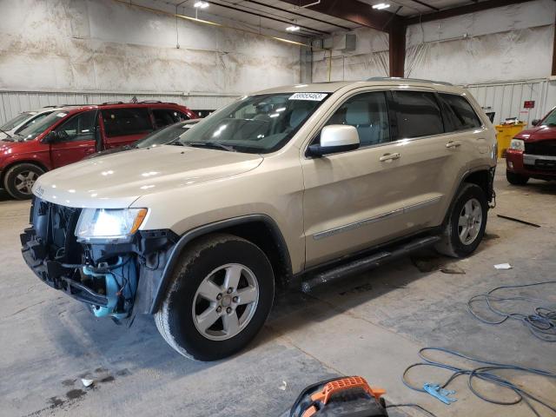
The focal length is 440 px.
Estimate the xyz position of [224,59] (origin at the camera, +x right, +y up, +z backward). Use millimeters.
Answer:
(-2011, 5608, -16391)

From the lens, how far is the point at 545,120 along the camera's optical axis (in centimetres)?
854

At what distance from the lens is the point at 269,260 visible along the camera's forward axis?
2.93 meters

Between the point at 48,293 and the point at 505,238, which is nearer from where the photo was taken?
the point at 48,293

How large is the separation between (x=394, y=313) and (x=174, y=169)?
198cm

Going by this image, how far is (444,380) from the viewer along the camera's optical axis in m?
2.50

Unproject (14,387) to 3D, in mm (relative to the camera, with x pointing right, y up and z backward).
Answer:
(-1512, -1024, -2498)

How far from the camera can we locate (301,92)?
135 inches

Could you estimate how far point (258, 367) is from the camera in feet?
8.69

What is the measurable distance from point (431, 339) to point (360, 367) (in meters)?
0.65

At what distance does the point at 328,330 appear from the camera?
3074mm

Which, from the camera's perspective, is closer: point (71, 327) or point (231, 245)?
point (231, 245)

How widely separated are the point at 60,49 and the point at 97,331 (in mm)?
11792

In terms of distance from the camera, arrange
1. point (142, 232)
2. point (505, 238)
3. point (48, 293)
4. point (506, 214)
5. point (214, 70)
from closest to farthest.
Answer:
point (142, 232)
point (48, 293)
point (505, 238)
point (506, 214)
point (214, 70)

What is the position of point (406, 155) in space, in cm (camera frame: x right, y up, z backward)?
(104, 43, -355)

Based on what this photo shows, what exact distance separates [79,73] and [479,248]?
12.2m

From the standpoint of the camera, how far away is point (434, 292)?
147 inches

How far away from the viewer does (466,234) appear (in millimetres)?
4453

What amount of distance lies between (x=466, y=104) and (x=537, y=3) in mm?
11645

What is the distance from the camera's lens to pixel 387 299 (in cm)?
359

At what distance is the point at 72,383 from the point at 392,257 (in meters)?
2.43

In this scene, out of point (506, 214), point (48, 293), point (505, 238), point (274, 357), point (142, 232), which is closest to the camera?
point (142, 232)

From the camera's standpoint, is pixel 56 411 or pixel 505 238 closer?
pixel 56 411
